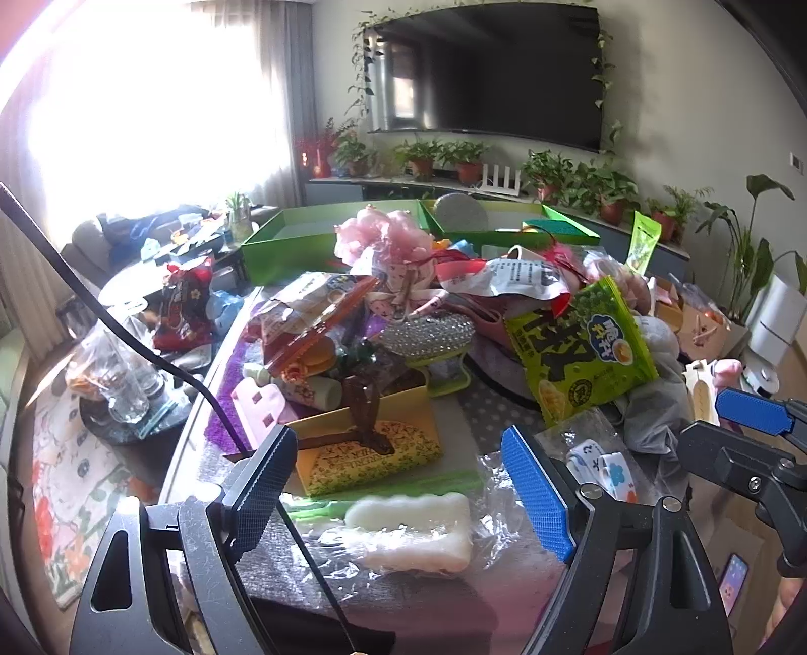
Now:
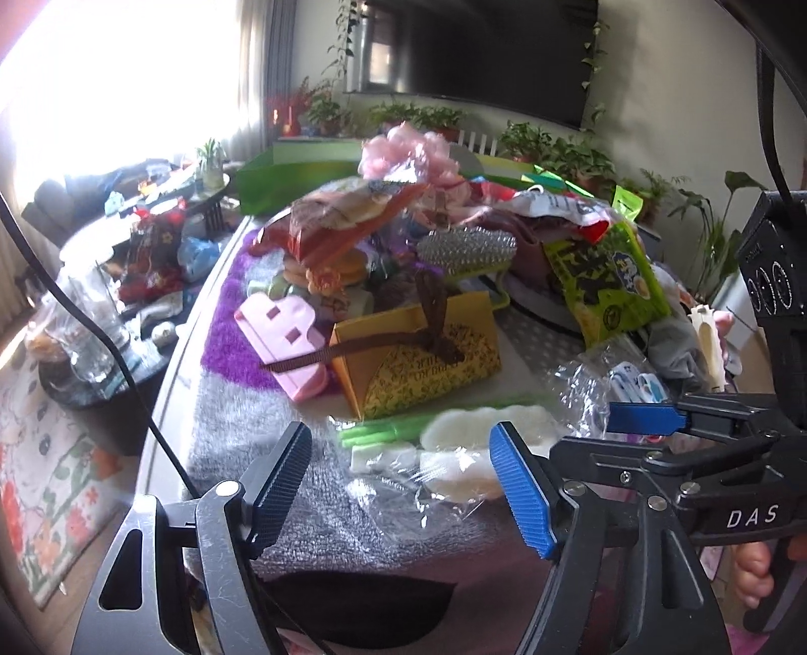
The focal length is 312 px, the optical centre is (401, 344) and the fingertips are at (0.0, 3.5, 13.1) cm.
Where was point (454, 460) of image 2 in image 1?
[367, 539]
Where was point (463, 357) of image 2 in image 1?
[397, 449]
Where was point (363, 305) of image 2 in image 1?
[327, 393]
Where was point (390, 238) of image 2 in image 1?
[365, 319]
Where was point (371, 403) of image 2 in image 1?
[314, 484]
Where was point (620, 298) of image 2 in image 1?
[591, 370]
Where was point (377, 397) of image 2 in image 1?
[318, 480]
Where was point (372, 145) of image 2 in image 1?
[345, 229]
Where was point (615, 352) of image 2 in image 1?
[578, 431]
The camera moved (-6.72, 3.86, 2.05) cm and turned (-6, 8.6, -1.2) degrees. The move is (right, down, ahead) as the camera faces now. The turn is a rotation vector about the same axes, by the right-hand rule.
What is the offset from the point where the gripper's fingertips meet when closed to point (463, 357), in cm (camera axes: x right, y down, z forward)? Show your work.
Same point in image 1: (397, 449)
Lens distortion: small
With the camera's turn undone = (397, 449) rotated by (6, -8.6, 1.2) degrees = (349, 414)
Disparity in x = 349 - 463 = -114 px
Pixels from centre = 349 - 401 = -52 px
Depth = (focal length × move right - pixels from centre × move ahead) / disparity = (312 × (-6.72) - (-52) × 2.05) / (-114) = (-2096.64 - (-106.6)) / (-114) = -1990.04 / (-114) = 17.5 cm
Right of the camera = (x - centre x) × depth / focal length = (463 - 401) × 17.5 / 312 = 3.5 cm
Down from the camera = (y - centre y) × depth / focal length = (357 - 344) × 17.5 / 312 = 0.7 cm
Offset = (right, down, depth) - fingertips = (3.5, 0.7, 17.5) - (0.0, 3.5, 13.1) = (3.5, -2.8, 4.4) cm
Is that point where the fingertips would close? no
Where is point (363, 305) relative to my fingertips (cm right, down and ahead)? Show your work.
Same point in image 1: (327, 393)
Lens distortion: small
With the camera's turn undone = (327, 393) rotated by (6, -8.6, 1.2) degrees = (276, 359)
Disparity in x = 276 - 363 = -87 px
Pixels from centre = 276 - 401 = -125 px
Depth = (focal length × move right - pixels from centre × move ahead) / disparity = (312 × (-6.72) - (-125) × 2.05) / (-87) = (-2096.64 - (-256.25)) / (-87) = -1840.39 / (-87) = 21.2 cm
Right of the camera = (x - centre x) × depth / focal length = (363 - 401) × 21.2 / 312 = -2.6 cm
Down from the camera = (y - centre y) × depth / focal length = (305 - 344) × 21.2 / 312 = -2.6 cm
Offset = (right, down, depth) - fingertips = (-2.6, -2.6, 21.2) - (0.0, 3.5, 13.1) = (-2.6, -6.1, 8.1) cm
Is that point where the fingertips would close? no
